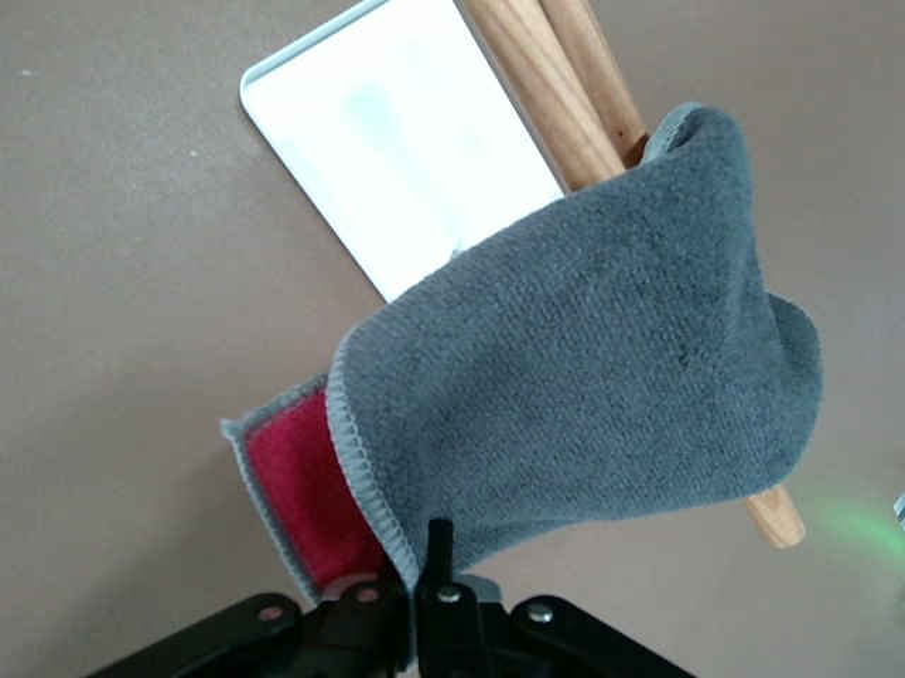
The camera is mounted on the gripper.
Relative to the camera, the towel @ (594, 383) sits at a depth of 14.3 cm.
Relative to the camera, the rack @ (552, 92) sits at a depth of 17.0 cm.
